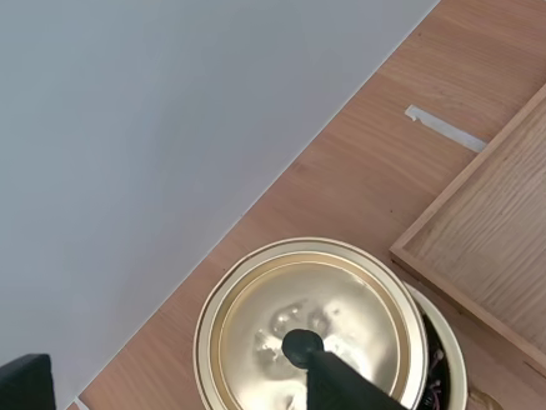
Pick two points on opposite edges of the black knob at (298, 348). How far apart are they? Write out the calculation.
Actual size ~ 2.6 cm
Opposite edges: (289, 358), (314, 333)
Apparent size = sqrt((314 - 289)**2 + (358 - 333)**2) = 35 px
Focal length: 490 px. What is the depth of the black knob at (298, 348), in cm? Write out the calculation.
Distance from the camera = focal length * actual size / apparent size = 490 * 2.6 / 35 = 36.4 cm
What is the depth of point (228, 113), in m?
0.411
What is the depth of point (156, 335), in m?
0.510
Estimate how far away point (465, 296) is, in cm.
38.0
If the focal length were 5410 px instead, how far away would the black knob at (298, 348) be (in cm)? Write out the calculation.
Distance from the camera = focal length * actual size / apparent size = 5410 * 2.6 / 35 = 401.9 cm
